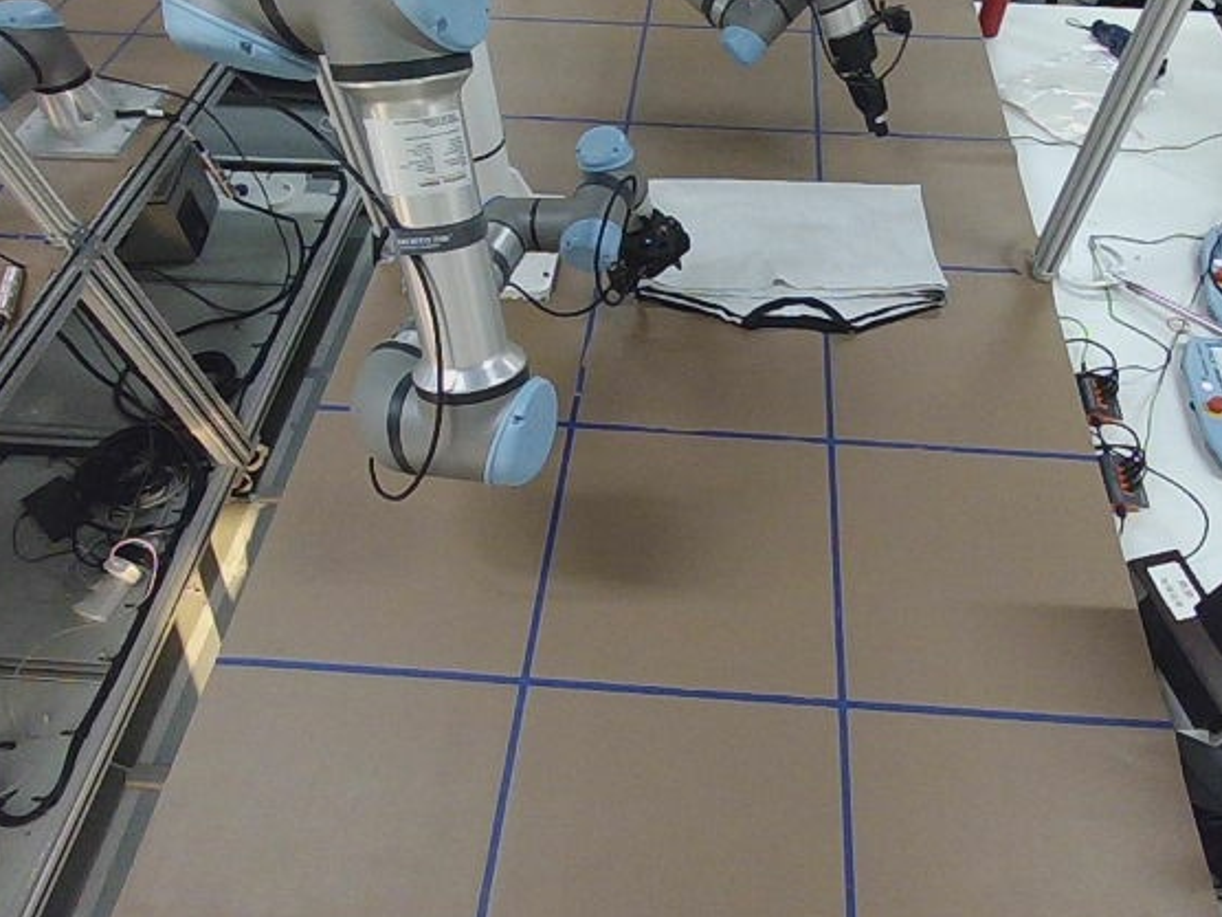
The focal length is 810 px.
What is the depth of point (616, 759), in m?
0.97
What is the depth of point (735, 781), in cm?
95.5
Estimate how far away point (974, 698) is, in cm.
101.1
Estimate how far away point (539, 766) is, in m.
0.96
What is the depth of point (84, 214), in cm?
156.6
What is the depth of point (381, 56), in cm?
62.6
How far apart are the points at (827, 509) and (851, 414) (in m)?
0.18
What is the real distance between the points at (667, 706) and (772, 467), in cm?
39.1
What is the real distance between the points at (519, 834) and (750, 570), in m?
0.43
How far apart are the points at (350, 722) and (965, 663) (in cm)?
77.3
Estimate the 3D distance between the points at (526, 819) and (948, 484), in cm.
73.1
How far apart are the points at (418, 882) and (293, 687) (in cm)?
29.4
